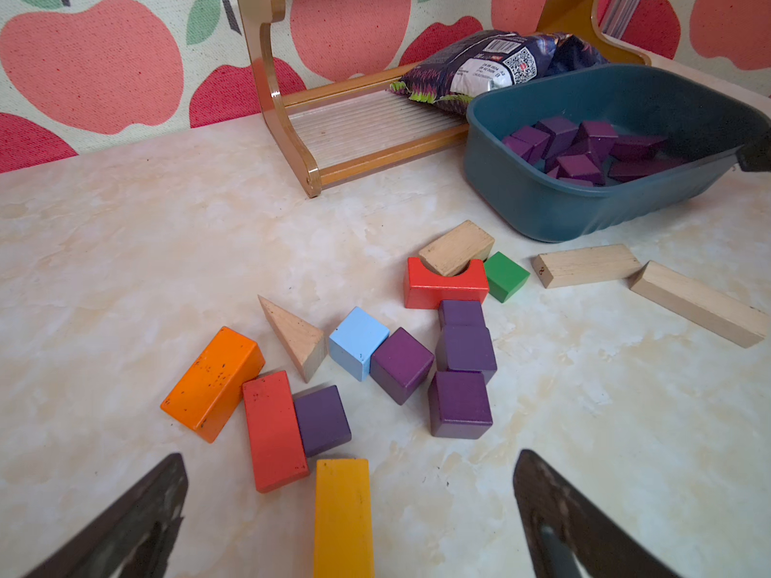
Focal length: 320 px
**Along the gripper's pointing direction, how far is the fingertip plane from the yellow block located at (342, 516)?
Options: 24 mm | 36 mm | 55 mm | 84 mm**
36 mm

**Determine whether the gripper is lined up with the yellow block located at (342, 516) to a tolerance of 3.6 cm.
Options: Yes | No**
No

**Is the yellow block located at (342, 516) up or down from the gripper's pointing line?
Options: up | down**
down

